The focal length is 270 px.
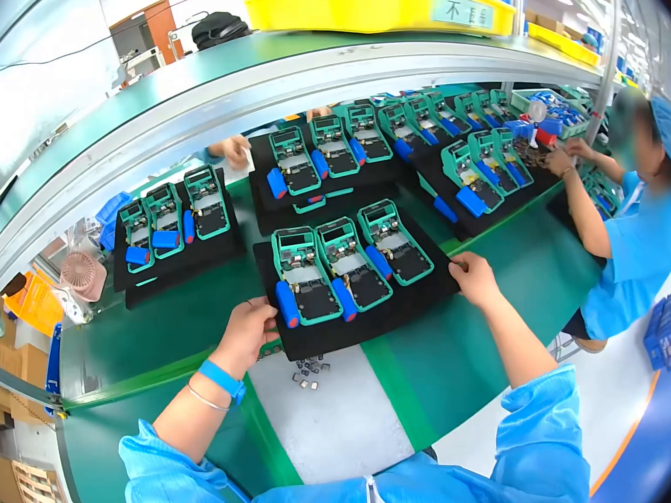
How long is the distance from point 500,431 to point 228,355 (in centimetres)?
39.2

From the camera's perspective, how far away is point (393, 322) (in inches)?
17.07

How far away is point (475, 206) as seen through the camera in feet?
1.676

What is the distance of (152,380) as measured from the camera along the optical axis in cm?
37.9

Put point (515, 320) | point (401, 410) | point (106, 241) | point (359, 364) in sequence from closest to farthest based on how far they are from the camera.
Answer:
point (515, 320)
point (401, 410)
point (359, 364)
point (106, 241)

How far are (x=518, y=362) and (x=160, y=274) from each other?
0.678 m

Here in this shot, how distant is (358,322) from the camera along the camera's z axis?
1.401ft

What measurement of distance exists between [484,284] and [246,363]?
1.222ft

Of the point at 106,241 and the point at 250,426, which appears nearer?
the point at 250,426

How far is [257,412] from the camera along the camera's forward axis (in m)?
0.381

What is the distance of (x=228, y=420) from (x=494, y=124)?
1.117m

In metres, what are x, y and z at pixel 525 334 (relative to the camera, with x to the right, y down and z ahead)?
(0.281, 0.122, 0.309)

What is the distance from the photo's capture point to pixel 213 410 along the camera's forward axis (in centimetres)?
26.7

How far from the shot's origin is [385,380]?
39.4 cm

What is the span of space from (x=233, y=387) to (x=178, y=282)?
0.967 ft

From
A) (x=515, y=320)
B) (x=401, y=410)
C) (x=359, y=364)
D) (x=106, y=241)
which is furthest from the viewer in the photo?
(x=106, y=241)

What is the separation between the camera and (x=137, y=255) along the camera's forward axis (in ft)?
1.518

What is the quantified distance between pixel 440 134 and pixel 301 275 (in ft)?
1.901

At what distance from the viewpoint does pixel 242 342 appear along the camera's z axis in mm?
323

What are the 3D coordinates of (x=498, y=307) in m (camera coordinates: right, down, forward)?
(0.252, 0.085, 0.352)

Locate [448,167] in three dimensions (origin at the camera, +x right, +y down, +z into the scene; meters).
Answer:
(0.252, -0.185, 0.538)

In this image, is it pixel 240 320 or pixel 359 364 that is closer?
pixel 240 320
